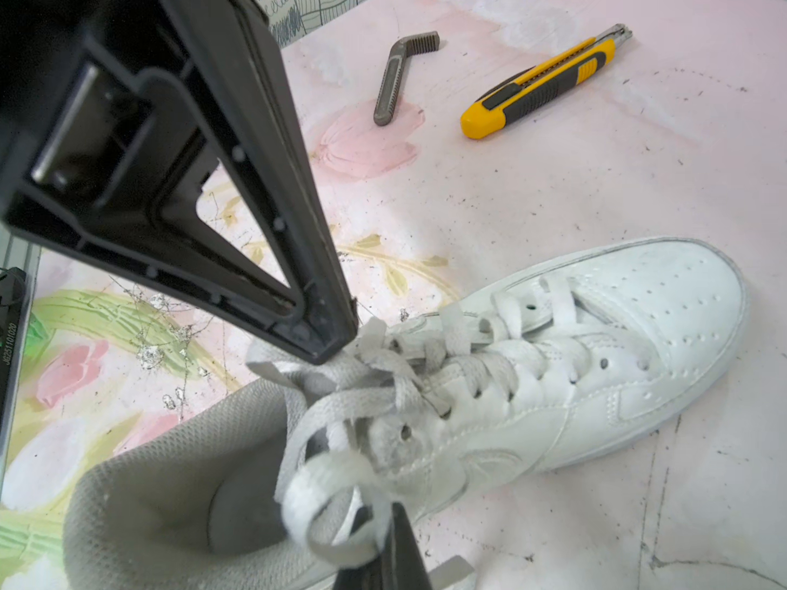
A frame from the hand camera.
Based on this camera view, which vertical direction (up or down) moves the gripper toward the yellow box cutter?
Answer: Up
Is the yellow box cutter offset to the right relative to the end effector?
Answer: Yes
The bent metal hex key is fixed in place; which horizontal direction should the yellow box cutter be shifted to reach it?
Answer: Left
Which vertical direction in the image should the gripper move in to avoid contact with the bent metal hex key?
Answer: Down
